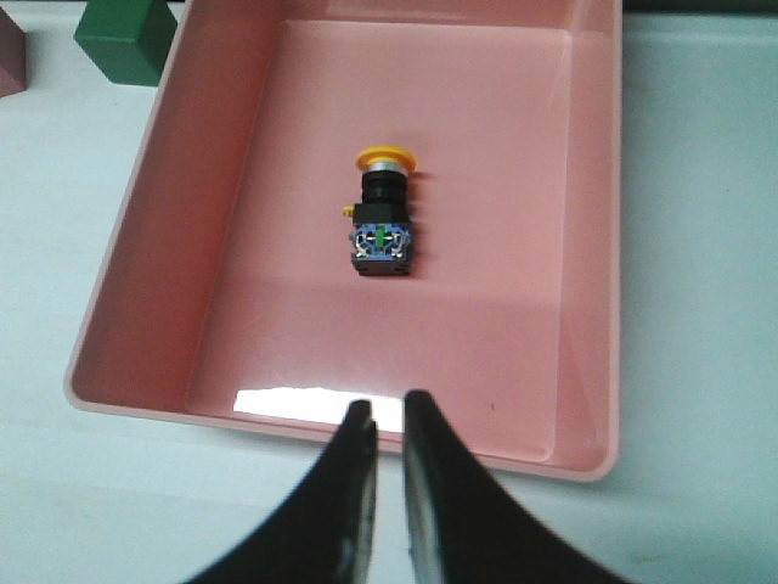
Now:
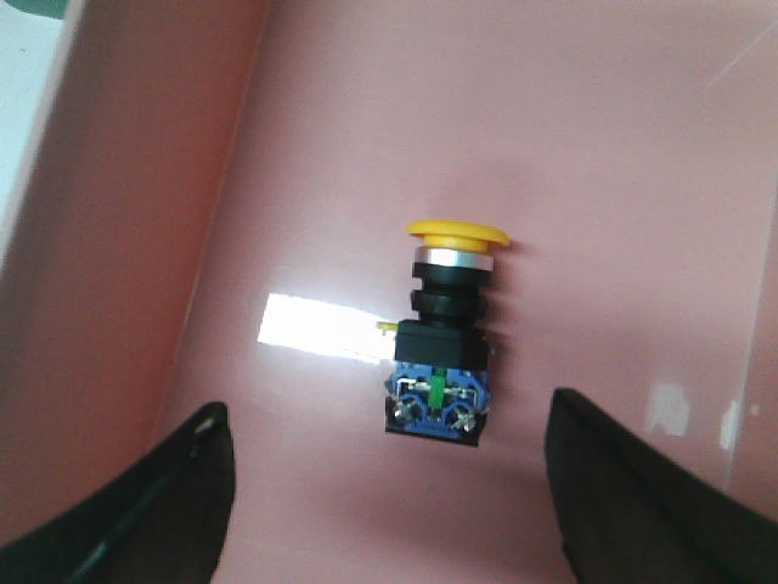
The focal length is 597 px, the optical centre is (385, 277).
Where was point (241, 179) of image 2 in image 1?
[257, 153]
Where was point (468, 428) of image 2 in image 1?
[399, 255]
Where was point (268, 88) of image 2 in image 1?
[271, 104]
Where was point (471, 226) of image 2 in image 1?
[392, 148]
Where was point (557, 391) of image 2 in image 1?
on the gripper
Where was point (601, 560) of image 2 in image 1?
on the gripper
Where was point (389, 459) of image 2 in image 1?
[356, 299]
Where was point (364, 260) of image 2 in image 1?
[334, 191]
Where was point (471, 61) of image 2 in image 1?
[390, 82]
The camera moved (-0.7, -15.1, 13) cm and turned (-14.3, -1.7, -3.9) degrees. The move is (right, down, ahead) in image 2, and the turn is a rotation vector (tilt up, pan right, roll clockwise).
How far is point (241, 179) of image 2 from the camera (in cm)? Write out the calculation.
In image 1: (257, 153)
Lens distortion: small
Without the rotation = (257, 153) rotated by (14.3, 1.7, 3.9) degrees = (280, -22)
Disparity in y = -22 − 179 = -201 px
Pixels from centre = -22 − 277 = -299 px
Depth = (focal length × move down − pixels from centre × move ahead) / disparity = (597 × (-15.1) − (-299) × 13) / (-201) = (-9014.7 − (-3887)) / (-201) = -5127.7 / (-201) = 25.5 cm
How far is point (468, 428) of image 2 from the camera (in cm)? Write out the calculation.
In image 1: (399, 255)
Lens distortion: small
Without the rotation = (399, 255) rotated by (14.3, 1.7, 3.9) degrees = (425, 103)
Disparity in y = 103 − 428 = -325 px
Pixels from centre = 103 − 277 = -174 px
Depth = (focal length × move down − pixels from centre × move ahead) / disparity = (597 × (-15.1) − (-174) × 13) / (-325) = (-9014.7 − (-2262)) / (-325) = -6752.7 / (-325) = 20.8 cm
